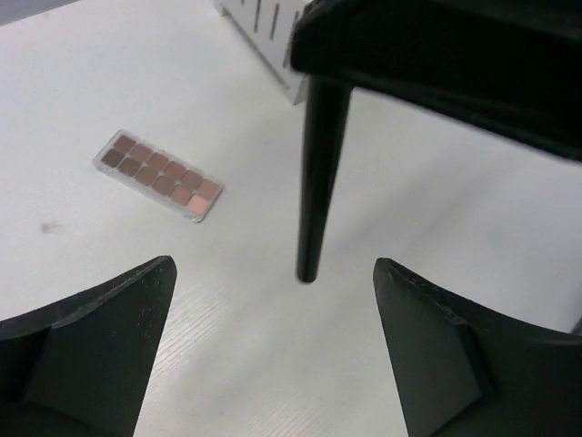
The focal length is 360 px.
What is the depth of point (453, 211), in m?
0.443
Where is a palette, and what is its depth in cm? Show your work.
Location: (130, 159)
Opposite edges: (105, 147), (212, 204)
Apparent size = √((212 − 105)² + (204 − 147)²) = 121 px
Real size ≈ 13.3 cm
Distance from the camera = focal length × real size / apparent size = 360 × 13.3 / 121 = 39.6 cm
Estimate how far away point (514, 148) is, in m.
0.499
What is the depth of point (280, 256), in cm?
38.1
